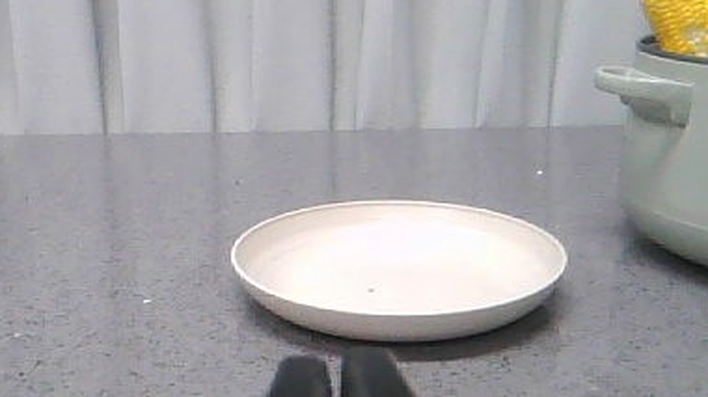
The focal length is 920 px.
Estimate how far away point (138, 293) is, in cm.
56.1
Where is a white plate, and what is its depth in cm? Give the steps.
Location: (375, 269)
Opposite edges: (237, 271), (563, 271)
Apparent size = 563 - 237 = 326 px
Real size ≈ 18.8 cm
Distance from the camera = focal length × real size / apparent size = 920 × 18.8 / 326 = 53.1 cm
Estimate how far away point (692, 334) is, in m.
0.493
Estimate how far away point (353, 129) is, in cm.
101.4
